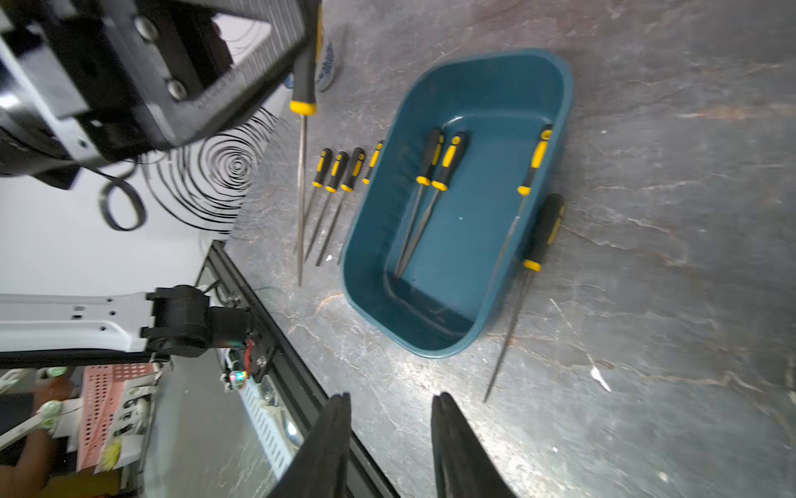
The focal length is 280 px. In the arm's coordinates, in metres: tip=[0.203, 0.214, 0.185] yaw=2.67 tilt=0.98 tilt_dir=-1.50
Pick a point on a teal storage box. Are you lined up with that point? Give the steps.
Teal storage box: pixel (496, 96)
Spot straight below the gripper: (524, 374)
Error right in the image ≈ 0.015 m (as if seen from straight overhead; perspective puts the point's pixel left of the landing spot)
Error up in the image ≈ 0.242 m
Image right, in the arm's axes = (cos(yaw), sin(yaw)) = (cos(2.67), sin(2.67)) = (-0.891, 0.454)
Image up, in the arm's axes = (-sin(yaw), cos(yaw)) = (-0.454, -0.891)
Move = error right × image right + error up × image up = 0.015 × (-0.891, 0.454) + 0.242 × (-0.454, -0.891) = (-0.123, -0.209) m
New position = tip + move = (0.203, 0.214) + (-0.123, -0.209) = (0.080, 0.005) m
Distance to move = √((-0.123)² + (-0.209)²) = 0.243 m
Lined up (within 0.02 m)? 0.243 ≥ 0.02, so no
